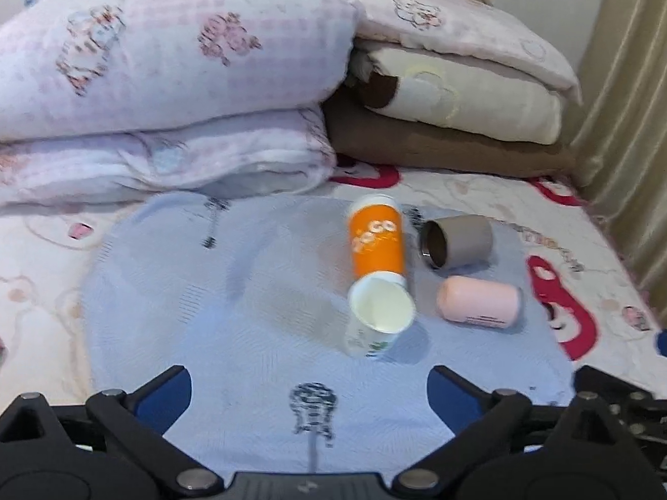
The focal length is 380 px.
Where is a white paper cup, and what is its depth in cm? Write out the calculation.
Location: (380, 305)
Opposite edges: (378, 356), (383, 278)
Apparent span = sqrt((383 - 378)**2 + (356 - 278)**2) = 78 px
Actual span ~ 8.5 cm
Depth = focal length * actual span / apparent span = 380 * 8.5 / 78 = 41.4 cm
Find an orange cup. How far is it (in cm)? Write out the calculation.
Location: (375, 216)
Opposite edges: (350, 243), (403, 239)
Apparent span = sqrt((403 - 350)**2 + (243 - 239)**2) = 53 px
Actual span ~ 7.0 cm
Depth = focal length * actual span / apparent span = 380 * 7.0 / 53 = 50.2 cm
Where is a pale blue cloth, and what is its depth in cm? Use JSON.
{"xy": [234, 292], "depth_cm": 46.5}
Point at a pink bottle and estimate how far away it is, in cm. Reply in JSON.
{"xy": [473, 301], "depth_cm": 43.9}
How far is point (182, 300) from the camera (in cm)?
44.8
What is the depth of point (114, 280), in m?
0.46
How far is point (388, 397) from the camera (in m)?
0.40
